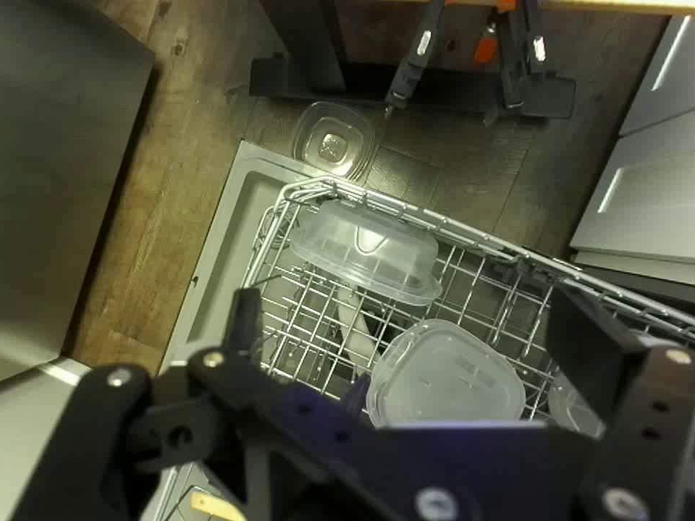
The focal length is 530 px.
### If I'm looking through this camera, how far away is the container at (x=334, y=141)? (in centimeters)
Roughly 116.8 centimeters.

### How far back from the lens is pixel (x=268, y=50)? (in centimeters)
The depth is 121.8 centimeters.

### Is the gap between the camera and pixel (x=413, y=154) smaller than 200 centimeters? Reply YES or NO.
YES

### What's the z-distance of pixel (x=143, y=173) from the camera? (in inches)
Somewhere near 49.7 inches.

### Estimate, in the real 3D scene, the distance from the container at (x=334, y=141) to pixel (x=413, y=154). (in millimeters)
That's roughly 172 millimeters.

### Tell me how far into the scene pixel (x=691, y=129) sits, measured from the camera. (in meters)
Approximately 0.817 meters.

